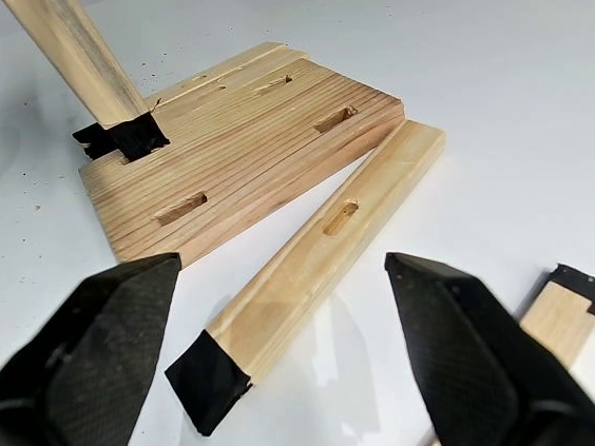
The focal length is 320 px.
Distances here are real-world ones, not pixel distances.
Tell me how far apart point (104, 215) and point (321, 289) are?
15.5 cm

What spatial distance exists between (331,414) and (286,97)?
23.5cm

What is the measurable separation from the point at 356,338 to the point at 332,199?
8.4 cm

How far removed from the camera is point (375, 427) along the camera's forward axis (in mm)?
132

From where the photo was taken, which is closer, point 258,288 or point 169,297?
point 169,297

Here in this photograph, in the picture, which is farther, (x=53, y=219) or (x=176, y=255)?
(x=53, y=219)

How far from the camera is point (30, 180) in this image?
11.42 inches

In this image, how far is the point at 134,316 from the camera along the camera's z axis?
7.2 centimetres

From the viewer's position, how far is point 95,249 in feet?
0.729

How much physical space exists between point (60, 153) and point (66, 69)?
129 millimetres

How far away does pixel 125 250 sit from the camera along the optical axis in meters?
0.194

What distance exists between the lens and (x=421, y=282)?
7.6cm

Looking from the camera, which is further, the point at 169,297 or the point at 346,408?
the point at 346,408

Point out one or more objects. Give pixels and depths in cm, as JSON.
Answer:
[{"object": "seat board", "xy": [248, 149], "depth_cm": 23.8}, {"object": "loose leg", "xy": [323, 254], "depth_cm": 17.6}]

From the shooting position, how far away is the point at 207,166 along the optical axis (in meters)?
0.233

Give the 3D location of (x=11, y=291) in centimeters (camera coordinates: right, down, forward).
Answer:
(-19.2, 4.6, 21.0)

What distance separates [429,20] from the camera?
36.8 centimetres

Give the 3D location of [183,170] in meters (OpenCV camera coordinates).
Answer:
(-0.082, -0.038, 0.233)
